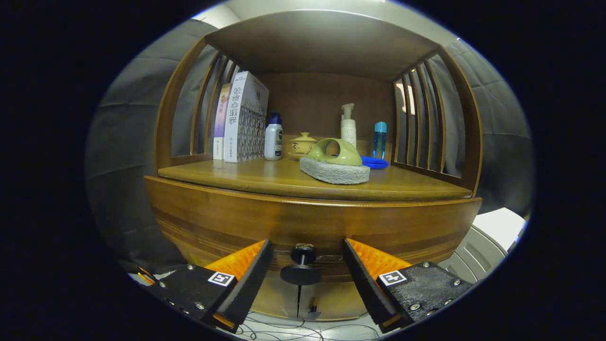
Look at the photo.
Verify: the dark round drawer knob at pixel (303, 253) has smaller depth from the camera than the blue cloth at pixel (375, 163).
A) Yes
B) No
=> A
Does the green handle at pixel (348, 156) appear deeper in the image than the blue bottle at pixel (379, 138)?
A) Yes
B) No
=> B
distance camera the white pump bottle at pixel (348, 127)
A) 396 mm
B) 212 mm
=> A
